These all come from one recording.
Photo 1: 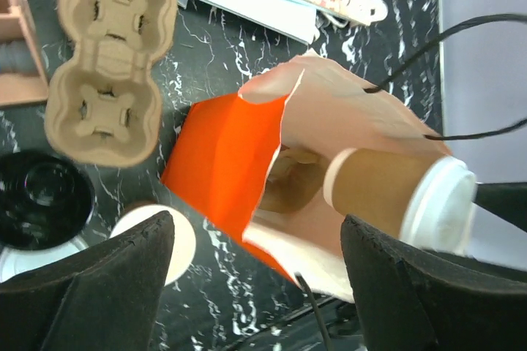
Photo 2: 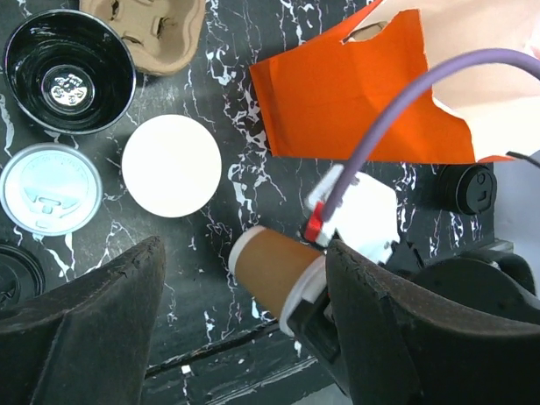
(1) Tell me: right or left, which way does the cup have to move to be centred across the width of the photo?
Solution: Right.
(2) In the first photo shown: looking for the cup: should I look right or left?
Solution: Right.
